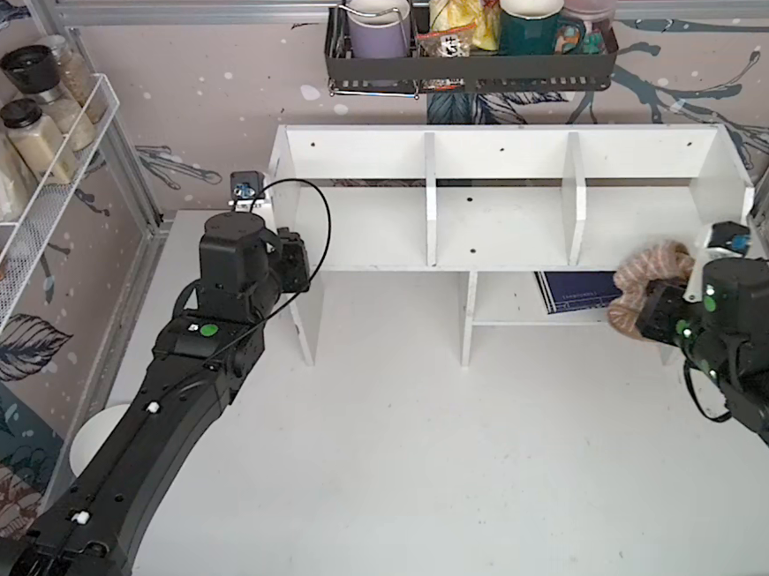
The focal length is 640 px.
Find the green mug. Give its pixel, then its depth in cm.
(531, 20), 81.1 cm
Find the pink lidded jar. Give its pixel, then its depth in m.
(591, 2), 0.857 m
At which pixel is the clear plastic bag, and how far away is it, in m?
(4, 197), 0.714 m
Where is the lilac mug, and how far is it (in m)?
(379, 20), 0.816 m
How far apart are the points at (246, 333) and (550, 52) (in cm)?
56.6
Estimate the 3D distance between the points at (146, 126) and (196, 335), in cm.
67.5
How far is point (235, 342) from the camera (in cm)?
57.4
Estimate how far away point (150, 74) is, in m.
1.053
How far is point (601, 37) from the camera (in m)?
0.900
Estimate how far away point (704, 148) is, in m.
0.851
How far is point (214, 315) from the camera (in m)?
0.618
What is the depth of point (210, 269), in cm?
59.9
